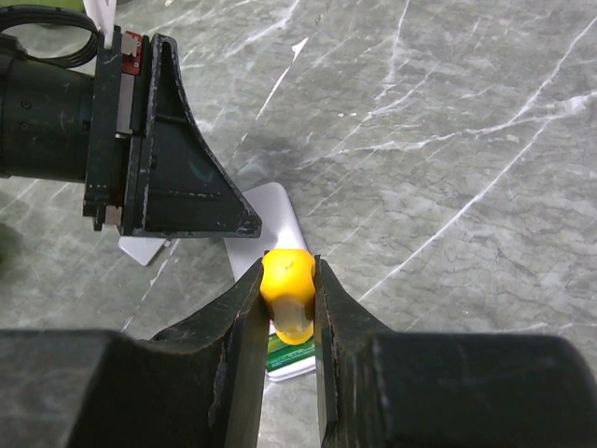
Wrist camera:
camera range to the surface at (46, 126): 16 cm
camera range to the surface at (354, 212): 27 cm
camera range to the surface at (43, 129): 16 cm
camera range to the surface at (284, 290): 11 cm
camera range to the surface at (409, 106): 30 cm
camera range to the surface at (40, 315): 29 cm
